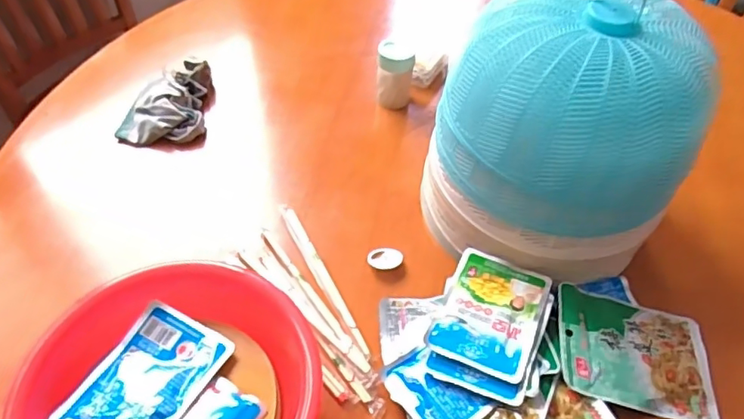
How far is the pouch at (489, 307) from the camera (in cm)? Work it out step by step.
Endpoints: (512, 264), (472, 367)
Actual size ≈ 10.2 cm
Apparent size = √((512 - 472)² + (367 - 264)²) = 110 px
Focal length ≈ 570 px
Depth = focal length × actual size / apparent size = 570 × 10.2 / 110 = 52.9 cm
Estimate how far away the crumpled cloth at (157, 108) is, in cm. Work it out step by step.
Endpoints: (115, 132), (205, 132)
Actual size ≈ 11.9 cm
Apparent size = 205 - 115 = 90 px
Depth = focal length × actual size / apparent size = 570 × 11.9 / 90 = 75.4 cm
